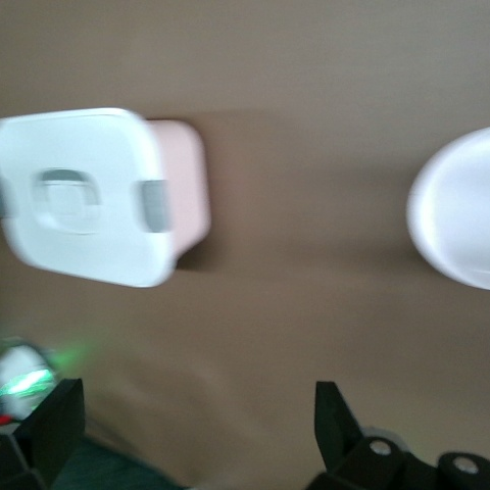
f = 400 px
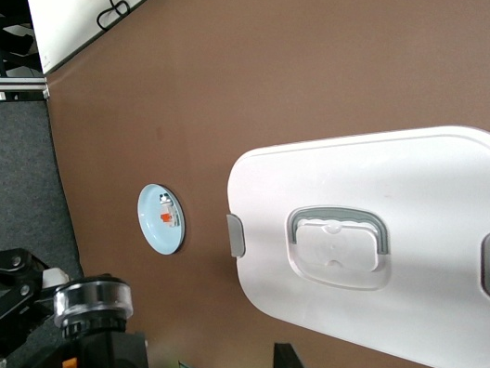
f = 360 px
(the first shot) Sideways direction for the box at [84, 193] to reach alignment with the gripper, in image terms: right.
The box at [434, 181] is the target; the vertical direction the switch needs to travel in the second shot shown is up.
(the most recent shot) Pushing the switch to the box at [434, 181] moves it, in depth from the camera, farther
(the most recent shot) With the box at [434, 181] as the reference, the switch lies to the left in the picture.
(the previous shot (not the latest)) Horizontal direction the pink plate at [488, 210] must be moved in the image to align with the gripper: left.
